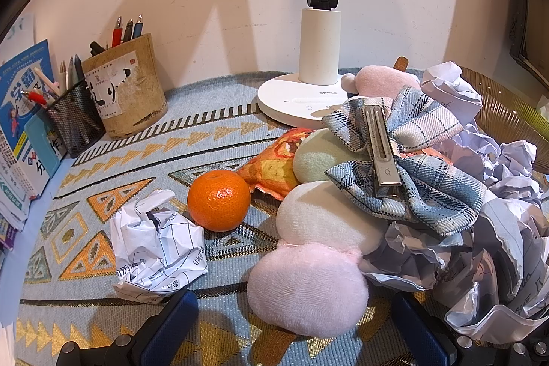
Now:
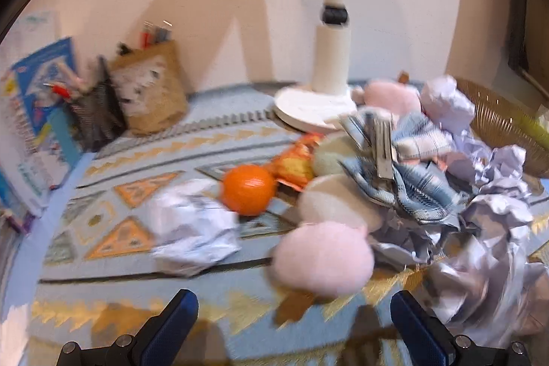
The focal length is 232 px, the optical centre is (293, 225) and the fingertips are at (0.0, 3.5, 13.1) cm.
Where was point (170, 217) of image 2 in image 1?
[127, 238]
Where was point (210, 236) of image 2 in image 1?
[174, 258]
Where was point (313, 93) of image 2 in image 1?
[300, 83]
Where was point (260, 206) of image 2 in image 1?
[232, 220]
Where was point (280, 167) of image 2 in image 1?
[257, 171]
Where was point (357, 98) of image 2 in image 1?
[348, 86]
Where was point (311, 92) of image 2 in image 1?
[298, 82]
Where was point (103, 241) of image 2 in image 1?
[76, 259]
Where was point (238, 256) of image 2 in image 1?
[209, 281]
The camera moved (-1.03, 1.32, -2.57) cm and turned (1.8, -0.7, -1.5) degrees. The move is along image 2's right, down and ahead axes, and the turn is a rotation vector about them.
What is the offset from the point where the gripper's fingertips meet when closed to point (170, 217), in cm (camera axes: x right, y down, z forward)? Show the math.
Match in image 1: (127, 238)
Lens distortion: too large to triangulate
Estimated depth ≈ 12.4 cm
Right of the camera ≈ -7.3 cm
Down from the camera ≈ -0.5 cm
From the fingertips = (right, down, depth) - fingertips = (-7.3, -0.5, 12.4) - (0.0, 3.5, 13.1) = (-7.3, -4.0, -0.7) cm
If I closed now, would that point be between the fingertips? no
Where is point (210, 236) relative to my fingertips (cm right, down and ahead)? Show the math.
Match in image 1: (174, 258)
Lens distortion: too large to triangulate
Estimated depth ≈ 13.8 cm
Right of the camera ≈ -5.2 cm
Down from the camera ≈ 0.7 cm
From the fingertips = (right, down, depth) - fingertips = (-5.2, 0.7, 13.8) - (0.0, 3.5, 13.1) = (-5.2, -2.8, 0.7) cm
If I closed now, would that point be between the fingertips? no
